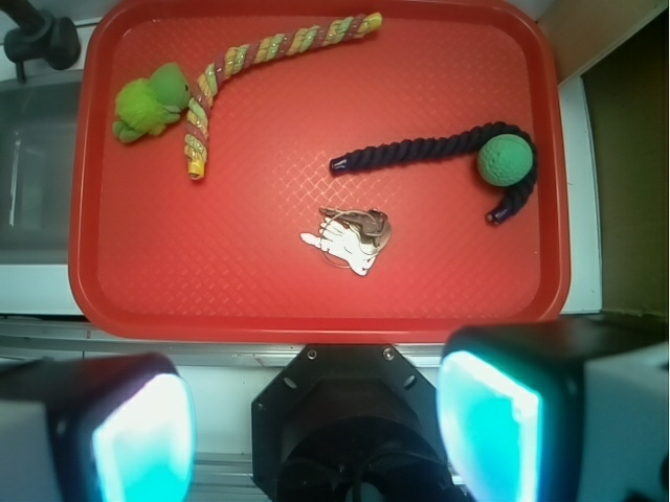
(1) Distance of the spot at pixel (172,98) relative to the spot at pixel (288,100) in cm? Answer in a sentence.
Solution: The segment joining the spot at pixel (288,100) and the spot at pixel (172,98) has a length of 9.2 centimeters.
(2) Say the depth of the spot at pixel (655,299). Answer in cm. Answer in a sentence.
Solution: The scene depth at the spot at pixel (655,299) is 23.7 centimeters.
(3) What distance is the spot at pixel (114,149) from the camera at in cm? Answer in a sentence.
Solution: In this image, the depth of the spot at pixel (114,149) is roughly 27.9 centimeters.
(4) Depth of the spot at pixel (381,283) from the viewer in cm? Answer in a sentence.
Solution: From the lens, the spot at pixel (381,283) is about 27.7 centimeters away.
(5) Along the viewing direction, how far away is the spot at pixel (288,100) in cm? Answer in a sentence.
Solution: The camera's distance to the spot at pixel (288,100) comes out to 28.4 centimeters.
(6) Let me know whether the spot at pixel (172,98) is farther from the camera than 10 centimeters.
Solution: yes
